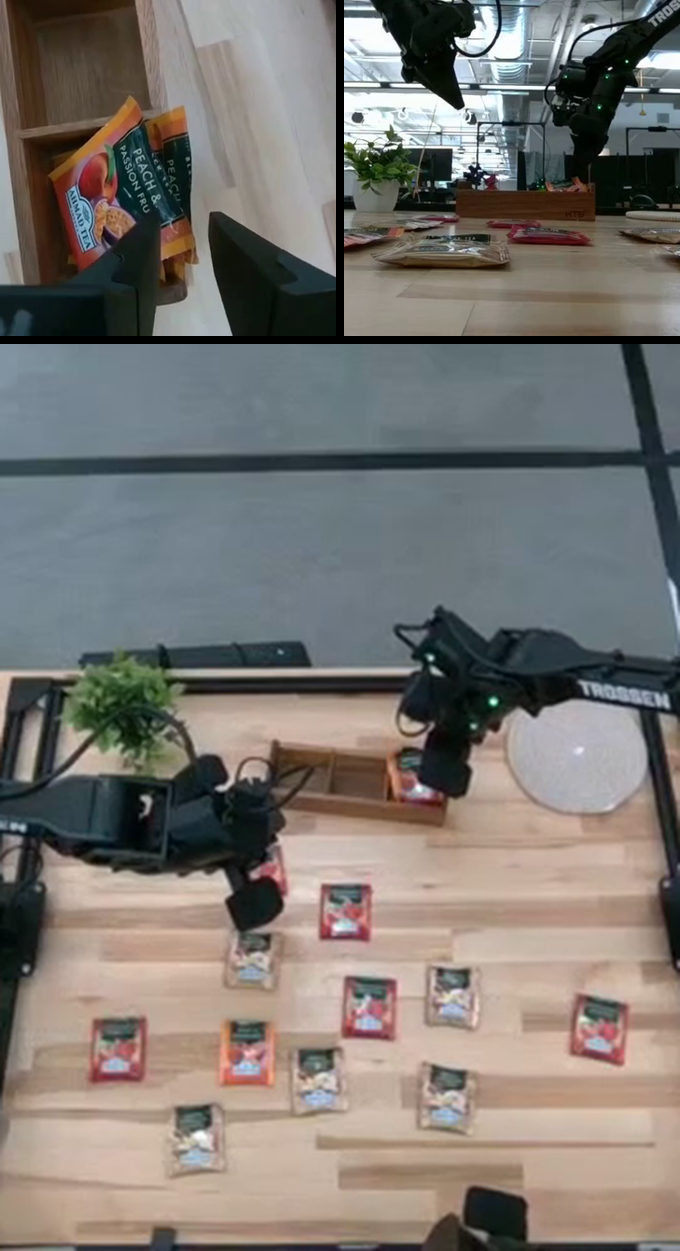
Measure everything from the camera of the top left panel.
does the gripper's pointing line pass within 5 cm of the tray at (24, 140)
no

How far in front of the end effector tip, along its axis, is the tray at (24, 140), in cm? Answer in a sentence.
In the gripper's forward direction, the gap from the tips to the tray at (24, 140) measures 4.4 cm.

